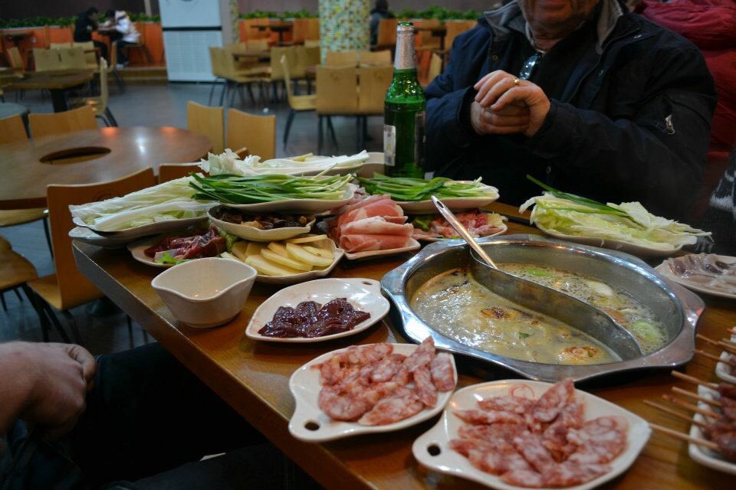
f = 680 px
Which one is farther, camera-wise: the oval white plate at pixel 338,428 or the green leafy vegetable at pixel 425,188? green leafy vegetable
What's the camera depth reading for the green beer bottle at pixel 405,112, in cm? 135.4
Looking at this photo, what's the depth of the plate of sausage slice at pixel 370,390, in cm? 73.3
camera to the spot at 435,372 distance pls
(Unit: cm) 74.9
